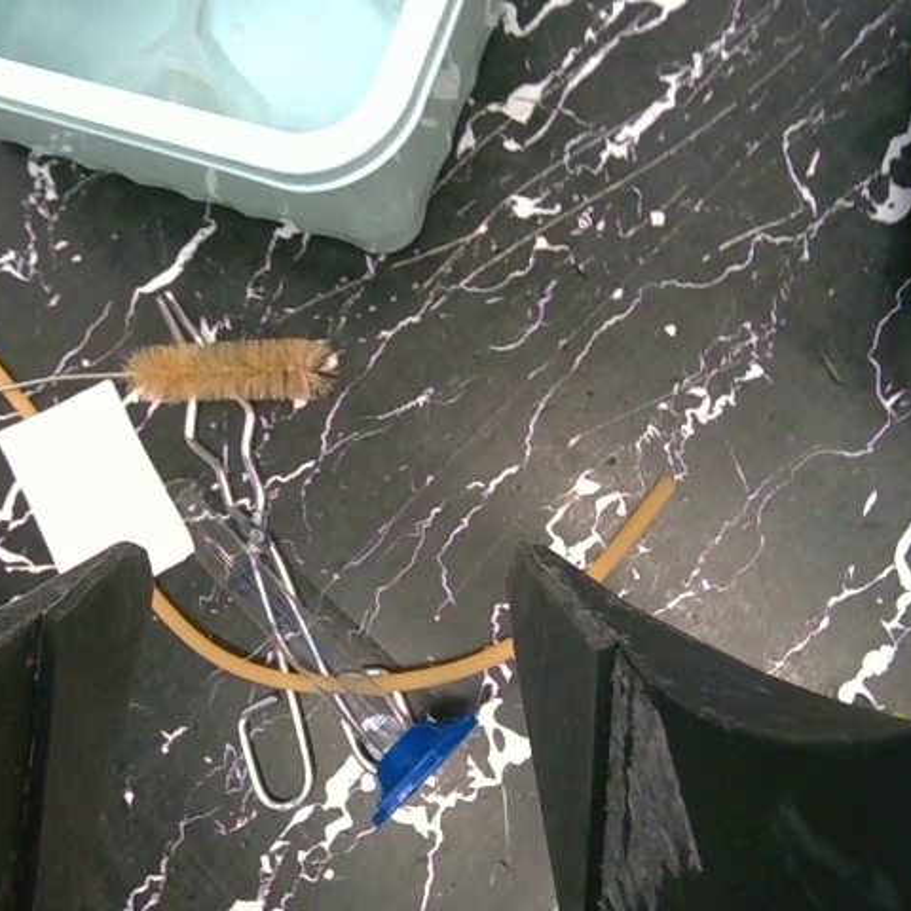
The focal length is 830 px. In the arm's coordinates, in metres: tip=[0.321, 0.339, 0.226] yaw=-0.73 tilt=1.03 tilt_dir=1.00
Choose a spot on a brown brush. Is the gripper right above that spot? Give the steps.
Brown brush: pixel (230, 369)
Going straight down, the gripper lands at: (463, 569)
Error right in the image ≈ -0.096 m
Error up in the image ≈ 0.087 m
Image right, in the arm's axes = (cos(yaw), sin(yaw)) = (cos(-0.73), sin(-0.73)) = (0.745, -0.667)
Image up, in the arm's axes = (-sin(yaw), cos(yaw)) = (0.667, 0.745)
Move = error right × image right + error up × image up = -0.096 × (0.745, -0.667) + 0.087 × (0.667, 0.745) = (-0.013, 0.129) m
Target = tip + move = (0.321, 0.339) + (-0.013, 0.129) = (0.308, 0.468) m
Distance to move = √((-0.013)² + 0.129²) = 0.130 m
Lined up (within 0.02 m)? 0.130 ≥ 0.02, so no
